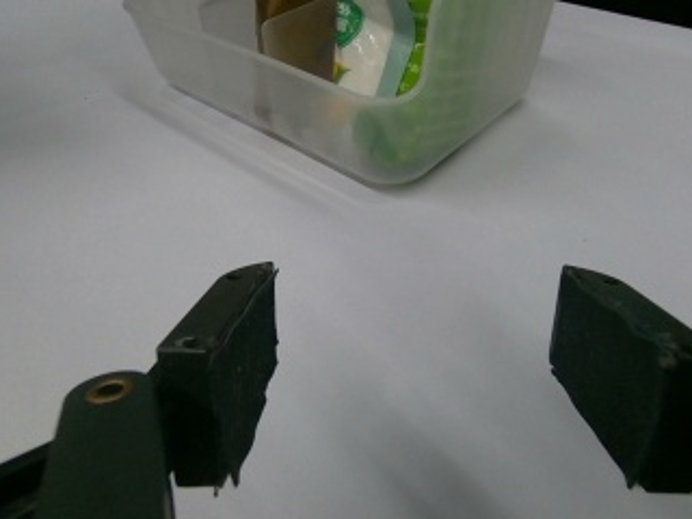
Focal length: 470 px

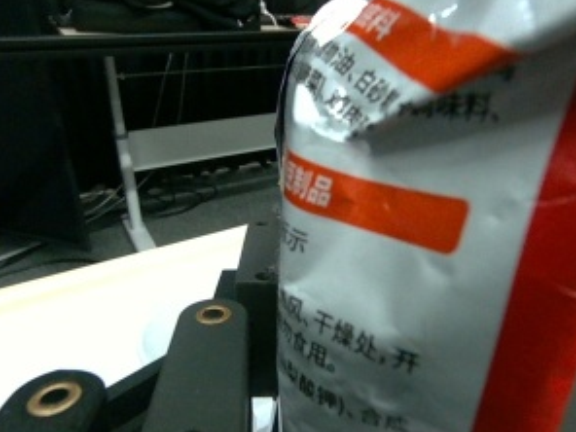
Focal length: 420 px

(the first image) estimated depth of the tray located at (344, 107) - 19.6 cm
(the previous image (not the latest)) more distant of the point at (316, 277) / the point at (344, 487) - The point at (316, 277)
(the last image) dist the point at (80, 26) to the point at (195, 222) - 87.8 cm
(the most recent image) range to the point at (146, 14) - 96.8 cm
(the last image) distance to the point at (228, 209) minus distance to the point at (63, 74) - 43.6 cm
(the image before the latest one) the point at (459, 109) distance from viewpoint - 20.9 cm
